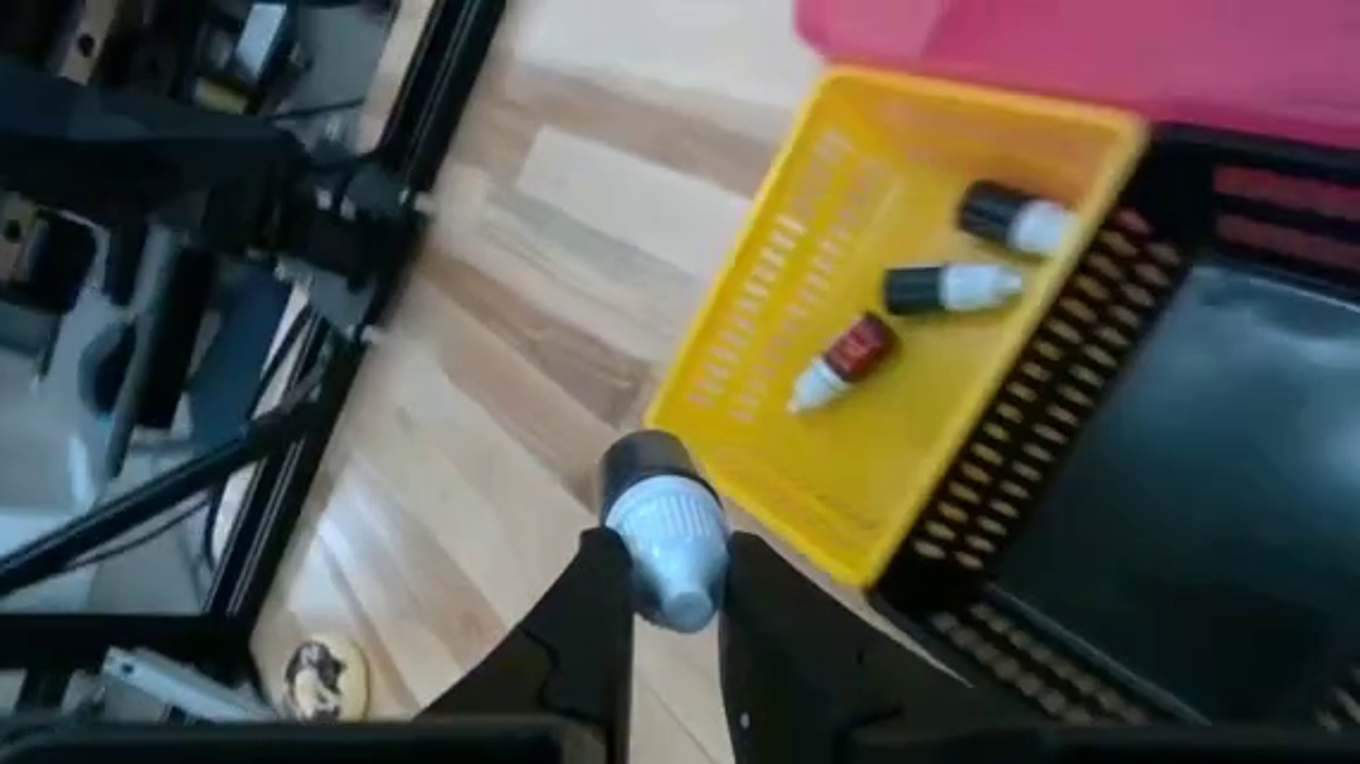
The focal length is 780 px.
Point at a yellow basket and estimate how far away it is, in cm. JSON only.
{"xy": [831, 469], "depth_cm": 31.1}
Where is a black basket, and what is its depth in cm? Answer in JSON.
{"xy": [1129, 564], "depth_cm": 23.9}
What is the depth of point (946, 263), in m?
0.292
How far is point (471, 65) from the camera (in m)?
0.569
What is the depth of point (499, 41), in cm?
55.6
